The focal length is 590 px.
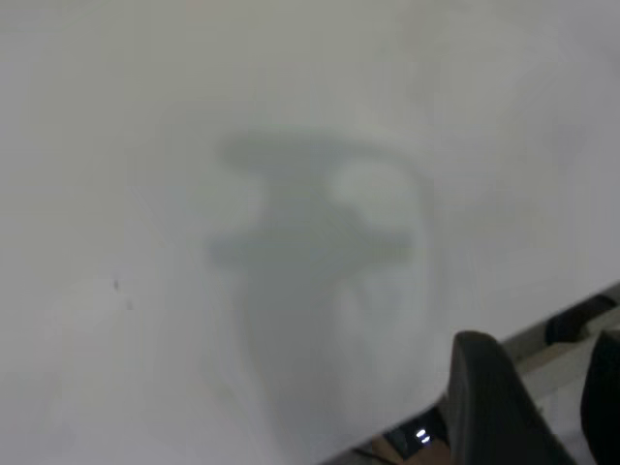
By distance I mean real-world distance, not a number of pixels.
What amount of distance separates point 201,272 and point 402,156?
19.9 cm

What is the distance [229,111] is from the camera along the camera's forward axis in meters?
0.494

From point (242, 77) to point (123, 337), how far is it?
0.248 metres

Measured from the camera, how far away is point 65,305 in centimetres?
52.2

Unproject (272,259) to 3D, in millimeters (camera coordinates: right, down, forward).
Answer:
(-38, 17, 512)

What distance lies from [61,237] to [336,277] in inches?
9.38

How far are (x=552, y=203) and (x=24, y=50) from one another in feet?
1.485

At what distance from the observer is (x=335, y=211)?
0.505 m

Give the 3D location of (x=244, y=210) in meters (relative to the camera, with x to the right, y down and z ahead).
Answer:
(-0.062, -0.025, 0.506)

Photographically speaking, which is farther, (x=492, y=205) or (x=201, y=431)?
(x=201, y=431)

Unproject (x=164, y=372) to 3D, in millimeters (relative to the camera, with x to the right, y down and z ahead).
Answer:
(-135, 118, 529)

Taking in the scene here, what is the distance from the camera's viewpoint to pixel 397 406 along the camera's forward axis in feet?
1.738

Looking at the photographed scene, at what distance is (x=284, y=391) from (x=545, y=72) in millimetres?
348

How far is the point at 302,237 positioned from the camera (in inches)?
20.04

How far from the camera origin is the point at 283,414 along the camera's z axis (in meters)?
0.533

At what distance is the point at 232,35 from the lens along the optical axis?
0.484 meters

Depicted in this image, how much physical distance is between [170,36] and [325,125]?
14.4cm

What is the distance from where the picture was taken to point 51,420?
538 millimetres

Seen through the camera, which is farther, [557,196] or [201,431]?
[201,431]

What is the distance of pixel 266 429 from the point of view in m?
0.535

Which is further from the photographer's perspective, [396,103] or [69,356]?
[69,356]
